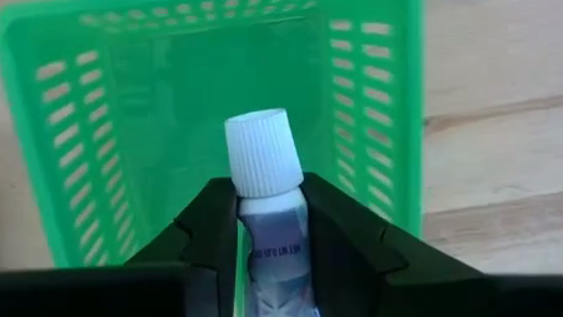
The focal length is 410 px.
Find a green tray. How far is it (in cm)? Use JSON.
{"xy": [134, 65], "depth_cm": 17.1}
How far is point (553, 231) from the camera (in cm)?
19.3
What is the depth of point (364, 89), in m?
0.14
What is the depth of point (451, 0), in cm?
16.4
